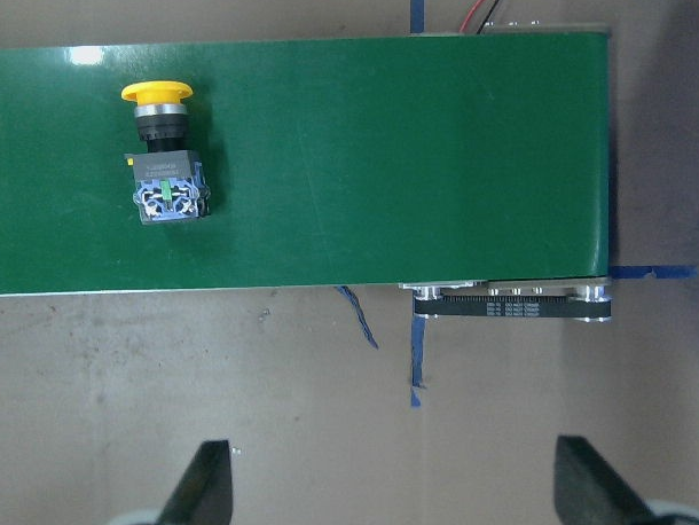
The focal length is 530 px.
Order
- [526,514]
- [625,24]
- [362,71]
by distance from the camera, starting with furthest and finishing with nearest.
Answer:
[526,514], [625,24], [362,71]

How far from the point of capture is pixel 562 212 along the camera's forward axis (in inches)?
13.10

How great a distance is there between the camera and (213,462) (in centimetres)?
13.1

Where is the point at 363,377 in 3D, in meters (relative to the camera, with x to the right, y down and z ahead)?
(0.011, 0.089, 0.410)

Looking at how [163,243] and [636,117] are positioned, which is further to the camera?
[636,117]

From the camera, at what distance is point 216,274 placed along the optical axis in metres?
0.332

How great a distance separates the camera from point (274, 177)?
1.081 feet

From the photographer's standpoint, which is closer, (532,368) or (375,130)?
(375,130)

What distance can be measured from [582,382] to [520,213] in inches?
6.46

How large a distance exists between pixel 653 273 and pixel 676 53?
0.164 metres

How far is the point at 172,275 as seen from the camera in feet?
1.089

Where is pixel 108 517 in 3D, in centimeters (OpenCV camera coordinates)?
(-19.0, 20.1, 41.8)

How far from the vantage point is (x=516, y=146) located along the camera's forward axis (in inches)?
13.00

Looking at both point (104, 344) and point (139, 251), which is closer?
point (139, 251)

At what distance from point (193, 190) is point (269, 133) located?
0.197 feet

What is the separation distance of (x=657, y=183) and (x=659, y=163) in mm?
15

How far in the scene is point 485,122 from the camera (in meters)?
0.329

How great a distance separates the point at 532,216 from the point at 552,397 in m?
0.162

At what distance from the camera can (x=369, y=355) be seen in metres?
0.409

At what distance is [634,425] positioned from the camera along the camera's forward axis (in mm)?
415

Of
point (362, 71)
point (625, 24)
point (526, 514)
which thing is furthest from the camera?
point (526, 514)

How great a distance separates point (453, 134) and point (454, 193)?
36 millimetres

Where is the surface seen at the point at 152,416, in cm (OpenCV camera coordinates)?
(-15.2, 11.9, 41.1)
